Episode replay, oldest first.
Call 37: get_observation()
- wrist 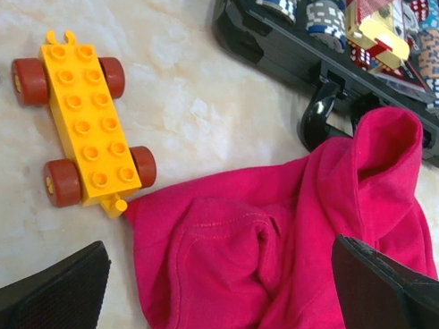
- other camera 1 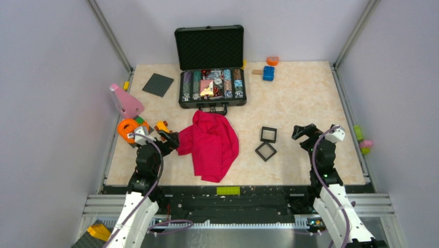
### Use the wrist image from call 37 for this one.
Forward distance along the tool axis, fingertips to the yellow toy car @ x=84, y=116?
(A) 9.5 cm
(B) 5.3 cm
(A) 9.5 cm

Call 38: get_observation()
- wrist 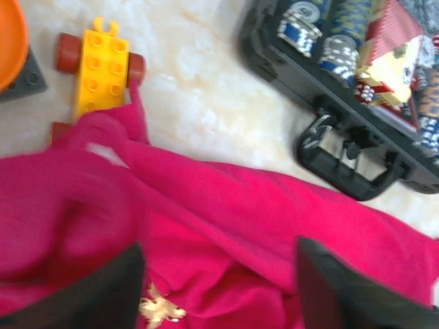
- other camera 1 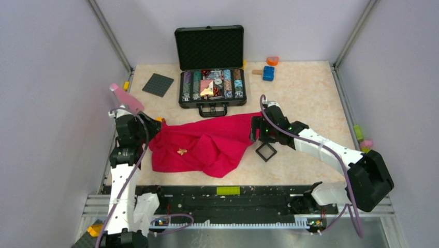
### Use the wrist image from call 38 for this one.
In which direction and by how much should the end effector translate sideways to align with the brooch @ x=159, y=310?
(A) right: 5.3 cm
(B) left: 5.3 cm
(B) left: 5.3 cm

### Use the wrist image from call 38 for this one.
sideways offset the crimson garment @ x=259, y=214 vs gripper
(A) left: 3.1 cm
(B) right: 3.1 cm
(B) right: 3.1 cm

